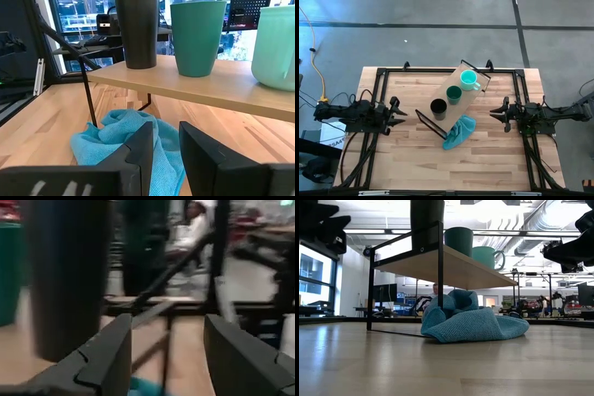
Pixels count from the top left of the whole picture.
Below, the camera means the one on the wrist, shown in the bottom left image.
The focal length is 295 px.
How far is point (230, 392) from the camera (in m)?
0.083
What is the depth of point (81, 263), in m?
0.217
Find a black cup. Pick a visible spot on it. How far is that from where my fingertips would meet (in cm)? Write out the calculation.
Where the fingertips would meet: pixel (173, 329), depth ≈ 11.0 cm
Black cup: pixel (67, 271), depth ≈ 21.6 cm
Ahead = object depth − fingertip depth = 21.6 − 11.0 = 10.6 cm
Right of the fingertips ≈ -6.8 cm
Down from the fingertips ≈ -2.4 cm
Distance = √(ahead² + right² + down²) = √(10.6² + (-6.8)² + (-2.4)²) = 12.8 cm
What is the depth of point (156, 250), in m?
1.916
